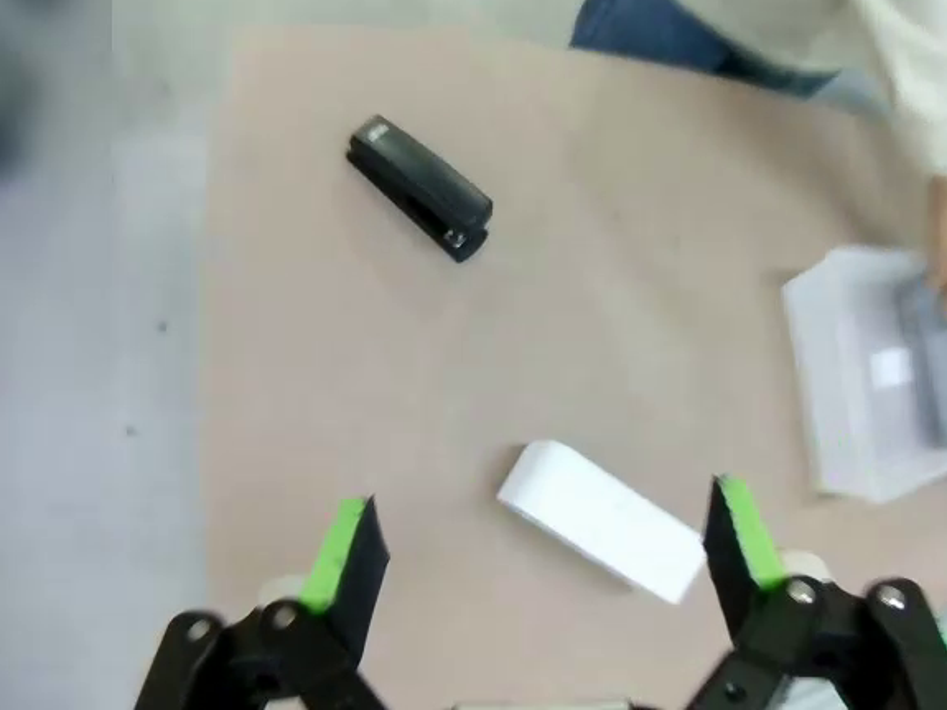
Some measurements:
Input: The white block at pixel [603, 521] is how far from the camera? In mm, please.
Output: It's roughly 346 millimetres from the lens.
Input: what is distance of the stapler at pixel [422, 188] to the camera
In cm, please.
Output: It's about 38.8 centimetres away.
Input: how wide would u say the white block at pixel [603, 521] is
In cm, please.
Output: Maybe 5.0 centimetres.
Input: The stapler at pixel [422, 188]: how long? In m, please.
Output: Around 0.124 metres long.
